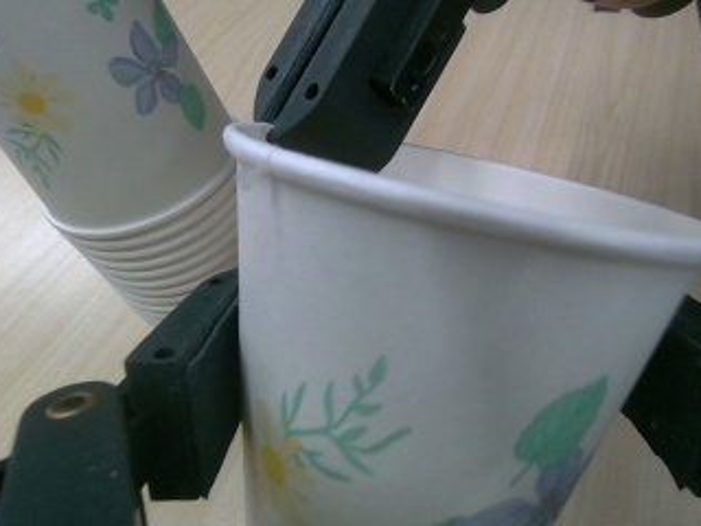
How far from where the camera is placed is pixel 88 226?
155 mm

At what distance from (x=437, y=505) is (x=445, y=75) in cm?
35.1

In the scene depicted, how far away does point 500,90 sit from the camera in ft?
1.105

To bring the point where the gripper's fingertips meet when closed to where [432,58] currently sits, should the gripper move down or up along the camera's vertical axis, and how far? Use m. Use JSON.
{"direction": "up", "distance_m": 0.047}

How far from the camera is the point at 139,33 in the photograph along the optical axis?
5.12 inches

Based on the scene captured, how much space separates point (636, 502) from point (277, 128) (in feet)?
0.605

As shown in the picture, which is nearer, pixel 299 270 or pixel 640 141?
pixel 299 270

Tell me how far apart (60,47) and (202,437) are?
0.104 metres

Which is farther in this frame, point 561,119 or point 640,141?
point 561,119

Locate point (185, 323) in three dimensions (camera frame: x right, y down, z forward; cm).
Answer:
(-2.5, 0.9, 7.4)

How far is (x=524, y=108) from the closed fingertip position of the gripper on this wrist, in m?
0.259

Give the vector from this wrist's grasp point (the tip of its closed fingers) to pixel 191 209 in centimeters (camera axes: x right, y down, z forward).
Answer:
(-6.9, -2.5, 4.7)

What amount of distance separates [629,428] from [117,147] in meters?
0.210

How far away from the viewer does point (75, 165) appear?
138mm

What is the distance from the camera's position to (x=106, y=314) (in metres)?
0.267

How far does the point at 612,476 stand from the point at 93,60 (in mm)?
219

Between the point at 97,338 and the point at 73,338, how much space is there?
14 millimetres

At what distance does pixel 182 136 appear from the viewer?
148mm

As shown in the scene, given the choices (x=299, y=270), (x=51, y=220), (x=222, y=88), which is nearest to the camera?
(x=299, y=270)

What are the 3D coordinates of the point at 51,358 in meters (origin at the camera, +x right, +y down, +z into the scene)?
(-0.154, 0.049, 0.254)

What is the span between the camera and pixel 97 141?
135mm

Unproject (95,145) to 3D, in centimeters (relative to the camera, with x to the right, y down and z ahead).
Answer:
(-7.0, -3.2, 13.5)

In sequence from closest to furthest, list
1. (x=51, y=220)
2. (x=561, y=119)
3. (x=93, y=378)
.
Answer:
(x=51, y=220), (x=93, y=378), (x=561, y=119)

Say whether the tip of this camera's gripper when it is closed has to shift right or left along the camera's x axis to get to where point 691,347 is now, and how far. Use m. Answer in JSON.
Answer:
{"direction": "right", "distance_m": 0.031}

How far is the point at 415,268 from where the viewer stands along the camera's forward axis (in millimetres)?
48

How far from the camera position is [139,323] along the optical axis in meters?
0.259

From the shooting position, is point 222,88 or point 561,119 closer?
point 561,119
